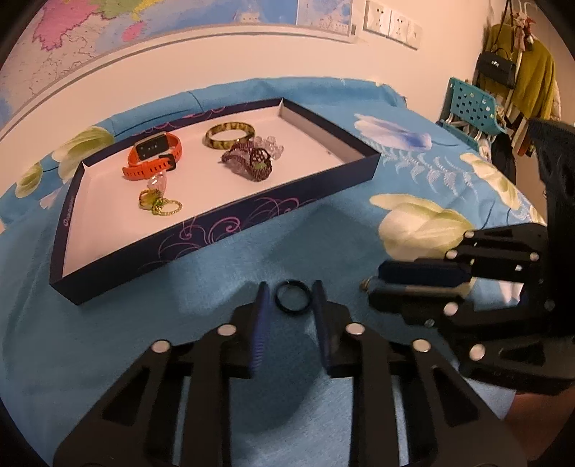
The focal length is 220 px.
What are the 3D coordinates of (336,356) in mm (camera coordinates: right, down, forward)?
(16, 44, 67)

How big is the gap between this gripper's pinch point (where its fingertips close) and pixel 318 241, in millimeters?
44

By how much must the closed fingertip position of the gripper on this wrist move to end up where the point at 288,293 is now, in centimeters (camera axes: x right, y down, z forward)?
(0.0, 0.3, 0.0)

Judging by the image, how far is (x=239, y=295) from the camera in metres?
0.127

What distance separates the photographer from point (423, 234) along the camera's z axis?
0.551ft

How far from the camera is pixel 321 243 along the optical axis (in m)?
0.157

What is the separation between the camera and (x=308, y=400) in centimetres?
9.0

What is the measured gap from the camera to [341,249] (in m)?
0.154

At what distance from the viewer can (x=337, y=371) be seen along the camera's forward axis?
0.065m

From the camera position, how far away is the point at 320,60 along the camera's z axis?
34.8 centimetres

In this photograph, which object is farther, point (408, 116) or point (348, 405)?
point (408, 116)

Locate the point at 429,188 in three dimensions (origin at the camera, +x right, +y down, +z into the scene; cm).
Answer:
(16.2, -5.0, 21.5)

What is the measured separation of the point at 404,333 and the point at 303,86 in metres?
0.420

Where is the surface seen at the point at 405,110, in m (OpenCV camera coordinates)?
(0.285, -0.298, 0.429)

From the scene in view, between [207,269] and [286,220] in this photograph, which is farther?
[286,220]

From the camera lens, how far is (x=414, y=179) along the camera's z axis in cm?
22.3

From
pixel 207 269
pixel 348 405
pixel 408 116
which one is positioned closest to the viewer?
pixel 348 405

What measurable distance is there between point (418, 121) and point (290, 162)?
36.2cm

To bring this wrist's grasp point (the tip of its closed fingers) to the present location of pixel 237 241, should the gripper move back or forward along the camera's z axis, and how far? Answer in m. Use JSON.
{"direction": "forward", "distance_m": 0.022}

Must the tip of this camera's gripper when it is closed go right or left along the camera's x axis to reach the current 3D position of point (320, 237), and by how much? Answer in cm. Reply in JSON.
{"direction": "right", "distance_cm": 2.3}

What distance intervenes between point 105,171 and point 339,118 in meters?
0.349

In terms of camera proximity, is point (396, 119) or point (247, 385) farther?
point (396, 119)

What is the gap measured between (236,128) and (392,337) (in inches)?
11.17

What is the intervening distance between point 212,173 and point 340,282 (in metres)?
0.152

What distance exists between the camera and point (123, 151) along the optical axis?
0.202 metres

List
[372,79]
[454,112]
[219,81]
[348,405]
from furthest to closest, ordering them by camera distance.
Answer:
[454,112], [372,79], [219,81], [348,405]

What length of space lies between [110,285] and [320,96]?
0.451 metres
